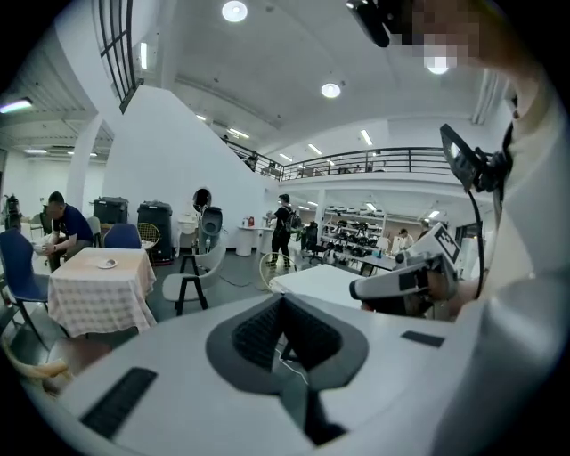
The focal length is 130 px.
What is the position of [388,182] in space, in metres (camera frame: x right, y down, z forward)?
(2.887, -1.254, 2.984)

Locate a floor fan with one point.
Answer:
[272,267]

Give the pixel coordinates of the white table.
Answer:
[321, 284]

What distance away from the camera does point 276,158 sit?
7203 millimetres

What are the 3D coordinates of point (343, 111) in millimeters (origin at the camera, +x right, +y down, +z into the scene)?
(2140, -4108, 3598)

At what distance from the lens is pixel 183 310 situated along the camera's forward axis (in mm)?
1158

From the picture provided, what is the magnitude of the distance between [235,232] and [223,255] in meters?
2.536

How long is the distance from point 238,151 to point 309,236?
14.379 feet

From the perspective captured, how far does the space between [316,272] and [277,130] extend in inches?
297.52

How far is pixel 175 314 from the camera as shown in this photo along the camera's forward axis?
40.52 inches

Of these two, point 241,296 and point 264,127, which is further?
point 264,127

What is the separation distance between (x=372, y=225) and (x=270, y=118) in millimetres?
6342

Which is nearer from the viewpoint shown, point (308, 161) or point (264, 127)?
point (308, 161)

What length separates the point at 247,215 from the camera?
12.036 feet

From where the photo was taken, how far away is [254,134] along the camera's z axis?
21.664 ft

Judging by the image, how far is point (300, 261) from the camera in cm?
370.3

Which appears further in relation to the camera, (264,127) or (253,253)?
(264,127)

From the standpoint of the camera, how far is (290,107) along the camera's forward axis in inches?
174.85

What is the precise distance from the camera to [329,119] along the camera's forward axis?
4.251 metres
